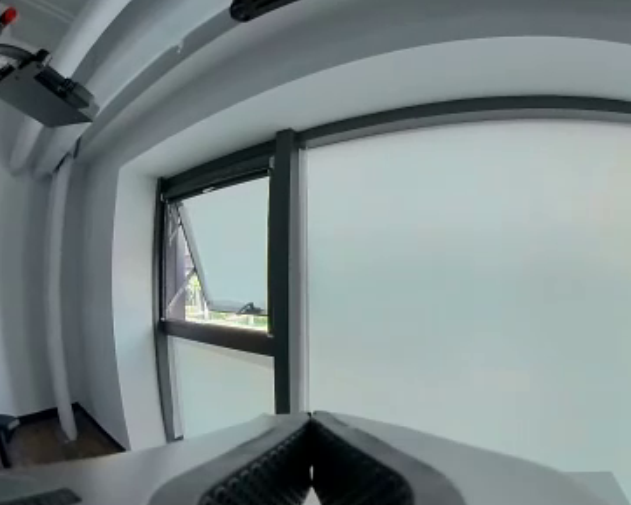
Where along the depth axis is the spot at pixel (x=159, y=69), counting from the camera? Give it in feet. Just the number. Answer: 3.0
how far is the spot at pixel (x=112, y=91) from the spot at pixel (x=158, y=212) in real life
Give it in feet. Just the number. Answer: 2.4
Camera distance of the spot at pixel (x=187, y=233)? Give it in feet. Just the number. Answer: 5.0
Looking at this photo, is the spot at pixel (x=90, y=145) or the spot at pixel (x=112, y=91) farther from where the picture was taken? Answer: spot at pixel (x=90, y=145)
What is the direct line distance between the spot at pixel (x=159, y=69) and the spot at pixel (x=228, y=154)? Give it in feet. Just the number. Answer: 1.6
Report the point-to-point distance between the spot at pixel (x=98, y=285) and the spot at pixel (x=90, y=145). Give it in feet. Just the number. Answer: 2.9
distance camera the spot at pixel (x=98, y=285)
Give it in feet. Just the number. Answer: 4.2
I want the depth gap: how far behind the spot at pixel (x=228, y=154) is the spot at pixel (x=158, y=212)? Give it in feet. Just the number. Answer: 0.6
